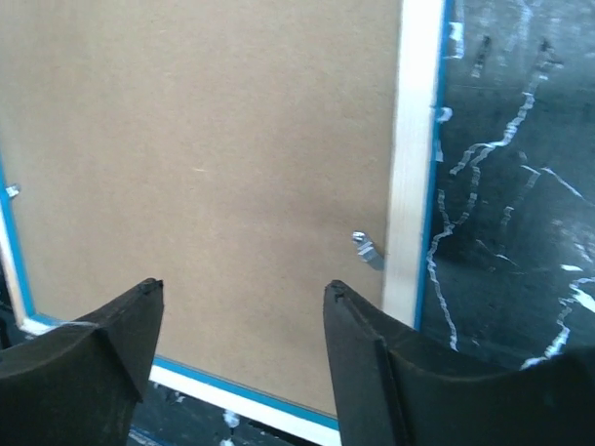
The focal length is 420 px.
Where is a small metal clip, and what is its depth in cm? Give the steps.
Pixel: (366, 248)
Edges: (354, 231), (380, 270)
Size in the image = sqrt((380 - 354)^2 + (270 - 231)^2) = 47 px
True size ≈ 2.3 cm
Distance from the camera = focal length * true size / size in the image = 420 * 2.3 / 47 = 20.6 cm
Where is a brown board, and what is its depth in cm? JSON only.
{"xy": [193, 114], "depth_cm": 23.2}
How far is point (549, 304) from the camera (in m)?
0.18
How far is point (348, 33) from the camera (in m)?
0.18
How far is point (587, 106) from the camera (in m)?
0.16
